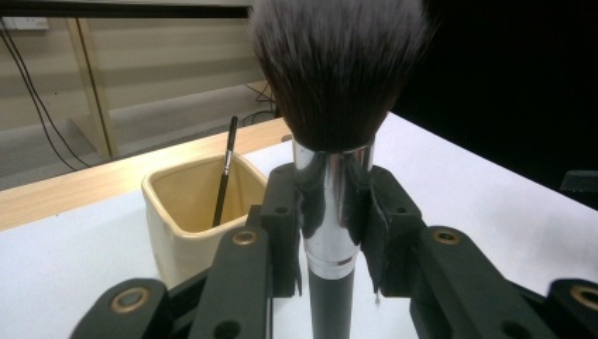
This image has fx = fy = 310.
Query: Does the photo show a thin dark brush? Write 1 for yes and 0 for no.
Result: 1
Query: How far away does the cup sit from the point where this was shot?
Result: 10.3 inches
